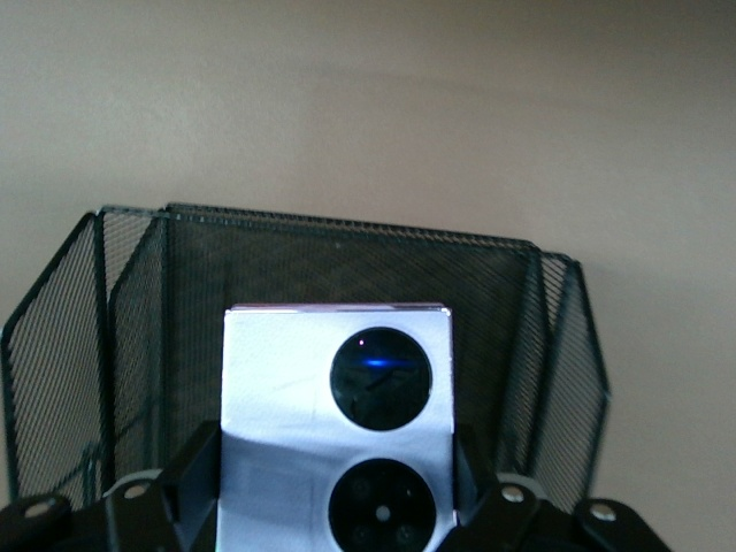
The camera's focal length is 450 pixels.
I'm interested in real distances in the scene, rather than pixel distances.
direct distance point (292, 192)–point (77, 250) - 125 mm.
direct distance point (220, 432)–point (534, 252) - 219 mm.
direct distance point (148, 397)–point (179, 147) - 166 mm.
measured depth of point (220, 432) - 147 mm.
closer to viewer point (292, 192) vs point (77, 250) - Point (77, 250).
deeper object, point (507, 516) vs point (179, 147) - Point (179, 147).
